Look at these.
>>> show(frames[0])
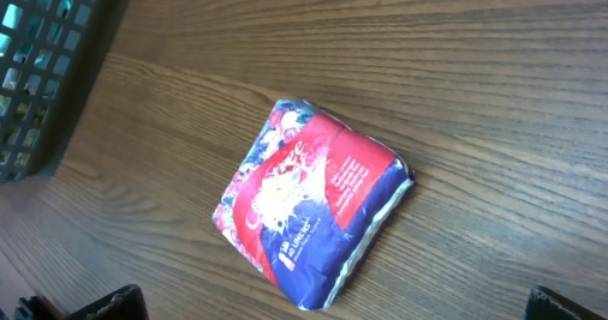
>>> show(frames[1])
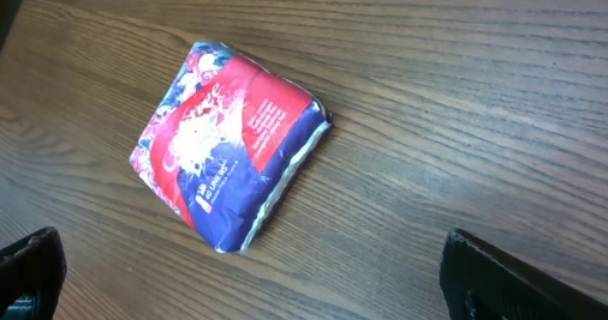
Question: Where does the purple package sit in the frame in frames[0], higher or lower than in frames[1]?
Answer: lower

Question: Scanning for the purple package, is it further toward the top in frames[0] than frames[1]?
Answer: no

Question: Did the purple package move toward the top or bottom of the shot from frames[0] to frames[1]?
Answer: top

